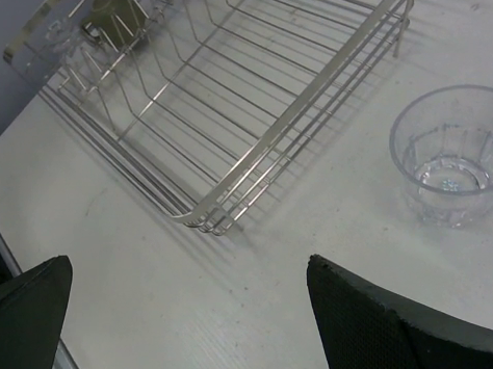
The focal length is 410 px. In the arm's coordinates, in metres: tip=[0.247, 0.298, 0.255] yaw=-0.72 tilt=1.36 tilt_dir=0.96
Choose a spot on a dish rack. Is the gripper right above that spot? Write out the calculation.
Dish rack: pixel (255, 44)
Going straight down, the gripper lands at: (314, 343)
Offset right in the picture ~ -0.021 m
Offset up in the picture ~ 0.333 m
Picture right, in the arm's axes = (cos(yaw), sin(yaw)) = (cos(-0.72), sin(-0.72)) = (0.752, -0.659)
Picture up, in the arm's axes = (-sin(yaw), cos(yaw)) = (0.659, 0.752)
Move = offset right * picture right + offset up * picture up = -0.021 * (0.752, -0.659) + 0.333 * (0.659, 0.752) = (0.204, 0.264) m
Goal = tip + move = (0.247, 0.298) + (0.204, 0.264) = (0.451, 0.562) m
Distance to move = sqrt(0.204**2 + 0.264**2) = 0.334 m
Lined up (within 0.02 m)? 0.334 >= 0.02, so no
